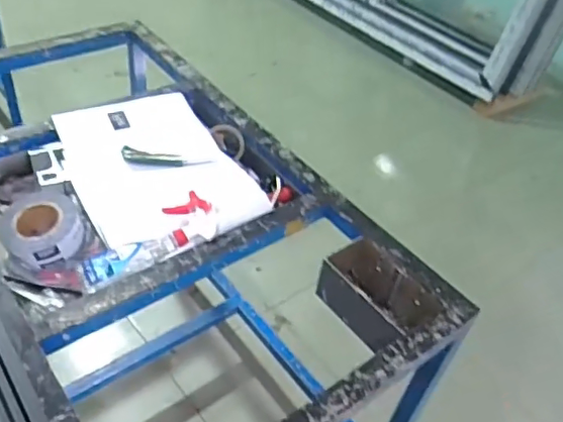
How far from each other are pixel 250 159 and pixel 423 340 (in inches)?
22.77

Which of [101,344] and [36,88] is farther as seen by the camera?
[36,88]

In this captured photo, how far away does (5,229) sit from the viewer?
987 mm

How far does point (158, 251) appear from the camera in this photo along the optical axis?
966 mm

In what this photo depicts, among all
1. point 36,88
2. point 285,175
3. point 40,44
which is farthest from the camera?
point 36,88

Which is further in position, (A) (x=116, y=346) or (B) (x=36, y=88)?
(B) (x=36, y=88)

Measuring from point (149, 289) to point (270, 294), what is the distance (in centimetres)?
118.7

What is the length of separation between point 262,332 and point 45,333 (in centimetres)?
87.6

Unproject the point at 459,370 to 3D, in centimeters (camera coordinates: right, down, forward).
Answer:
(56.3, 50.5, 181.6)

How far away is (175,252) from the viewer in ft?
3.204

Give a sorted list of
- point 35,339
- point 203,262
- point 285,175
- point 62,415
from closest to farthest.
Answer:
point 62,415 → point 35,339 → point 203,262 → point 285,175

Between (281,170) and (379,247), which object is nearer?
(379,247)

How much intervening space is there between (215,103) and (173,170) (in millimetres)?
244

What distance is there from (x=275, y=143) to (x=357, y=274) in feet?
1.111

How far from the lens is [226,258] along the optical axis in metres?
0.992

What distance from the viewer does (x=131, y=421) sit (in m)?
1.710

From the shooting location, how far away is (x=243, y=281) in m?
2.121

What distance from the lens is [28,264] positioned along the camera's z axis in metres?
0.985

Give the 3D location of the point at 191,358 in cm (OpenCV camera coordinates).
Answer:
(-28.2, 46.3, 174.9)

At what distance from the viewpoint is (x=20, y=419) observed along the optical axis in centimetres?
69.6

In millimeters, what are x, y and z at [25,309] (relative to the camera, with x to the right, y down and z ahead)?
(-440, 169, 947)

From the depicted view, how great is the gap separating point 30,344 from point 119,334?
3.538 ft

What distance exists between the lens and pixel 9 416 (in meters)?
0.696
